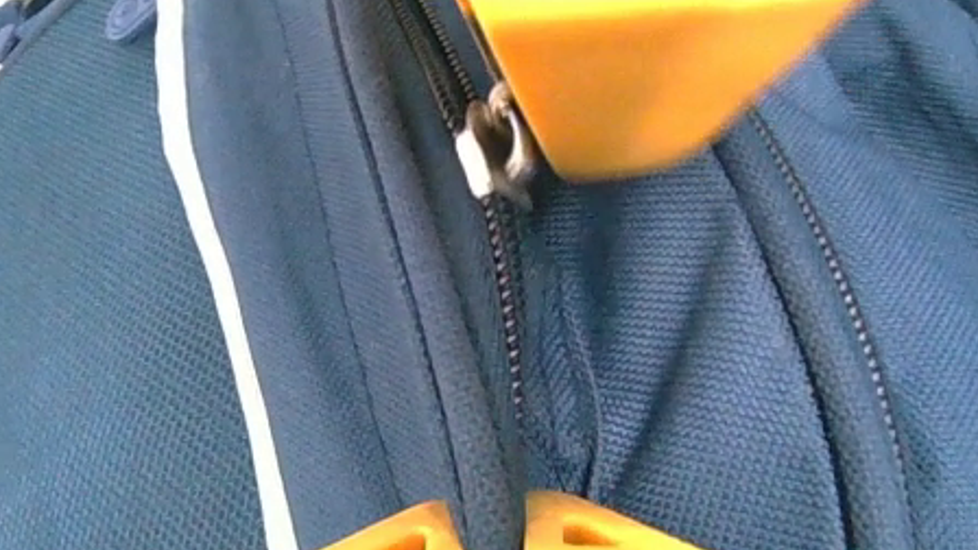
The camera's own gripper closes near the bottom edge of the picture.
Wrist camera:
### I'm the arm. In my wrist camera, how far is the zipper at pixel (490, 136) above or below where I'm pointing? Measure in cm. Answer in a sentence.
Measured in the wrist cam image, the zipper at pixel (490, 136)'s vertical distance from the end effector's aim line is 4 cm up.

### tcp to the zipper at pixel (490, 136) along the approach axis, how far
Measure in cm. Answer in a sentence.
Counting only the direction the gripper points, the zipper at pixel (490, 136) is ahead of the jaw tips by 2 cm.

